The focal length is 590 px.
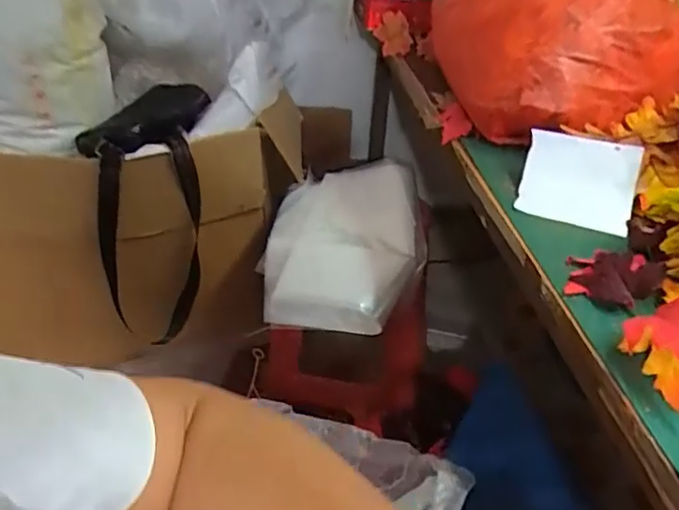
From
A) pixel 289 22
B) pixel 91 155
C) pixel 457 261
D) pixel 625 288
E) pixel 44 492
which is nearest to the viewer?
pixel 44 492

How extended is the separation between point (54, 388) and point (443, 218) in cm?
154.9

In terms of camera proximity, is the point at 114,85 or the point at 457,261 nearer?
the point at 114,85

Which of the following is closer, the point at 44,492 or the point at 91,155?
the point at 44,492

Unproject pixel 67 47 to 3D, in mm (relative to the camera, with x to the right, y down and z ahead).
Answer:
(-457, -348, 992)

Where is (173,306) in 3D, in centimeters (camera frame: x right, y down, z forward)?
(-35.9, 11.1, 129.0)

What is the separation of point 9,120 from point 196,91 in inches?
12.75

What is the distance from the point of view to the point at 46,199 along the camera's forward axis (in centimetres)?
111.5

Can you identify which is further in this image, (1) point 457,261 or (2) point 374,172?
(1) point 457,261

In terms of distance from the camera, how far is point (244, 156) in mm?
1166

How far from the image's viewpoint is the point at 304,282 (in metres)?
1.07

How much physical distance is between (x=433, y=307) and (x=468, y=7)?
3.282 feet

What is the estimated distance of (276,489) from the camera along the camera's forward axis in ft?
0.91

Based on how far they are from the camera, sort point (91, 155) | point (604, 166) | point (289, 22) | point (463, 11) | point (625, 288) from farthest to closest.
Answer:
point (289, 22), point (91, 155), point (463, 11), point (604, 166), point (625, 288)

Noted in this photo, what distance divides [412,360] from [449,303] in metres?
0.40

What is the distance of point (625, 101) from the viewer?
871 millimetres

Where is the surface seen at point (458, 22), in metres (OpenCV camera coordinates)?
(0.193, -0.380, 0.962)

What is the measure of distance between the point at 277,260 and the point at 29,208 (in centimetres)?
48.6

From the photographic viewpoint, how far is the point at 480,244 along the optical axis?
163.8 centimetres

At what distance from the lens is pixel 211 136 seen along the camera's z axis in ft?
3.67

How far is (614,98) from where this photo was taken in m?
0.87

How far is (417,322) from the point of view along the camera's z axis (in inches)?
52.22

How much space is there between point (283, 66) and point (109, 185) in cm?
51.0
